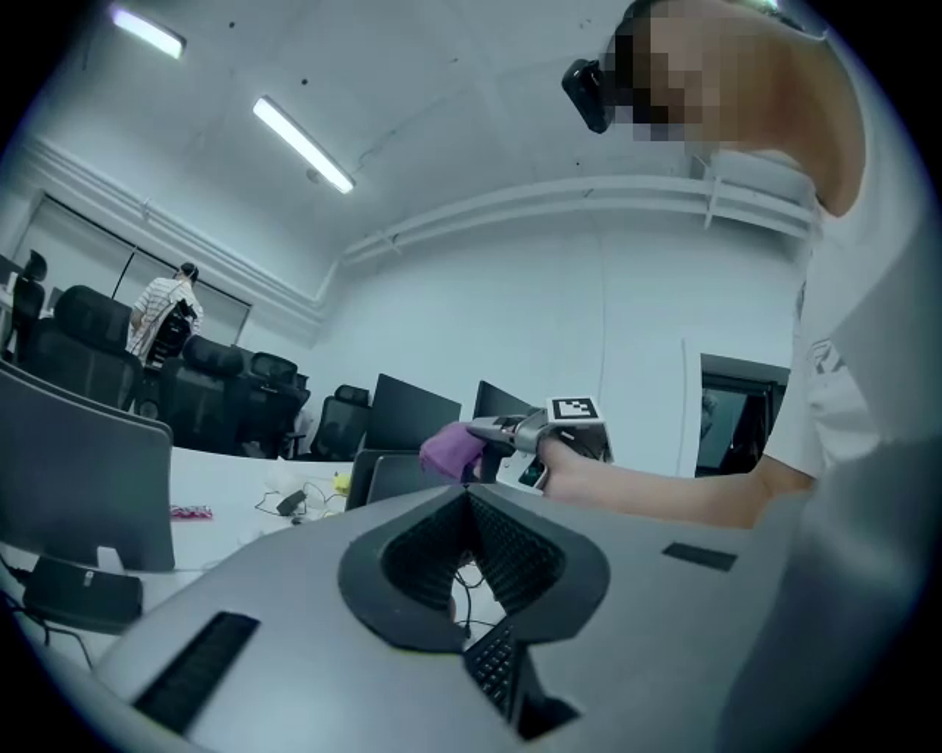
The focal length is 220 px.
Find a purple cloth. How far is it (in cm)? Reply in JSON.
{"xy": [452, 447], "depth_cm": 32.7}
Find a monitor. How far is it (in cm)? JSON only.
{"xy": [406, 414], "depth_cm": 75.7}
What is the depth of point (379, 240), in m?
2.408
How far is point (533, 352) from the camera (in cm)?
154.0
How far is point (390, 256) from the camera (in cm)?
286.0
